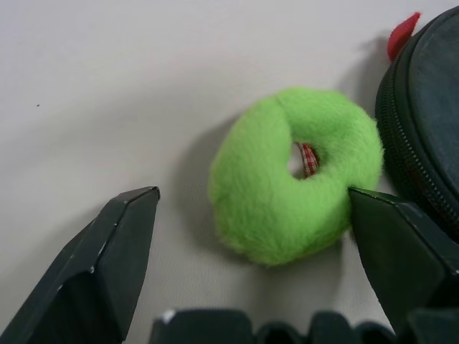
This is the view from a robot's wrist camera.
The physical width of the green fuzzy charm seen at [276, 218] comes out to 4.8 cm.
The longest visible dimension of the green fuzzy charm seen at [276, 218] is 6.8 cm.
